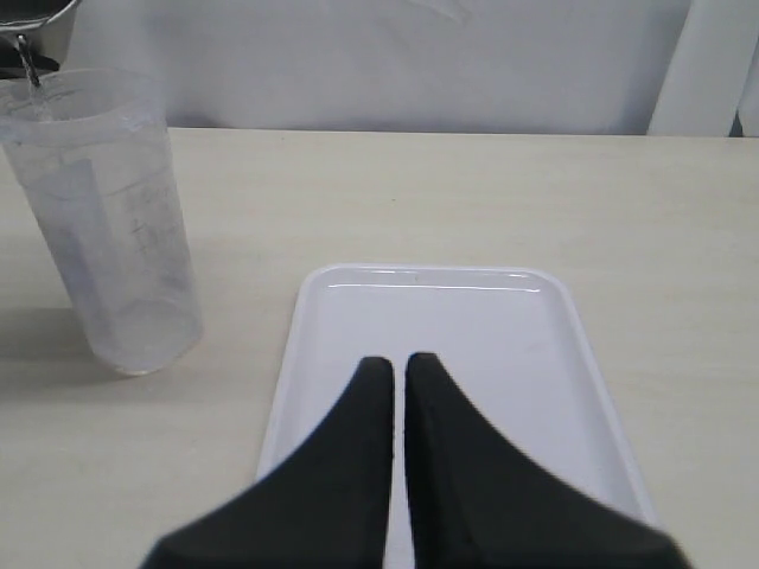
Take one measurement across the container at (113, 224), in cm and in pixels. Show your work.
Physical span ≈ 18.1 cm
Edges: (73, 71), (125, 373)
Apparent span = √((125 − 73)² + (373 − 71)²) = 306 px
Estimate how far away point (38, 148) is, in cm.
27.4
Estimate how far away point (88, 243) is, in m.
0.310
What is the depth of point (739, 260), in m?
0.488
